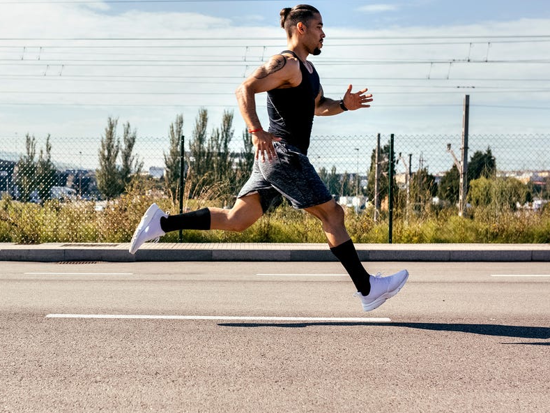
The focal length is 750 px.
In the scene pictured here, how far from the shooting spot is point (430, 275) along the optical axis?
865cm

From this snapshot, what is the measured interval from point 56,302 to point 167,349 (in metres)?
2.07

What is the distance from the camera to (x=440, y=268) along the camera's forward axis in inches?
375

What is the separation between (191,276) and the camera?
8.20 m

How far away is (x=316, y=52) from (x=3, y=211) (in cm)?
954

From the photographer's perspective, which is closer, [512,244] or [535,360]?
[535,360]

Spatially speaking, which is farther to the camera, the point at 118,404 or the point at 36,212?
the point at 36,212

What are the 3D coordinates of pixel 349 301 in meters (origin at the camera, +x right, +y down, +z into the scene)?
(0.61, 0.78, 6.25)

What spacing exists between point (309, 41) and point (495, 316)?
7.87 feet

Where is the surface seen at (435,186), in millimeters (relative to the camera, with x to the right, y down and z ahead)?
(3195, -398, 15269)

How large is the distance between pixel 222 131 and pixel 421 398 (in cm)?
4419

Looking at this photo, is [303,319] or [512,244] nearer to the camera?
[303,319]

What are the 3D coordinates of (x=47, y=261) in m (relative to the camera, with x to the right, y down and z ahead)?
(-3.23, 0.78, 10.57)

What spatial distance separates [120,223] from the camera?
12.7 metres

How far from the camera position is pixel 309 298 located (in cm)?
634

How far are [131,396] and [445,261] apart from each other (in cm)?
815

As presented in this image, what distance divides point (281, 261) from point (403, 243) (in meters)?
3.07

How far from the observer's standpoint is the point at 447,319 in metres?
5.35

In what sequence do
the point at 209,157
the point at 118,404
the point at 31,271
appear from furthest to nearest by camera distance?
the point at 209,157 > the point at 31,271 > the point at 118,404

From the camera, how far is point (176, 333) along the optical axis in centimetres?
464

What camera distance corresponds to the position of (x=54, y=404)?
122 inches

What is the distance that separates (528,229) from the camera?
13234 mm

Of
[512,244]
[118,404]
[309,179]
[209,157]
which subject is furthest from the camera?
[209,157]
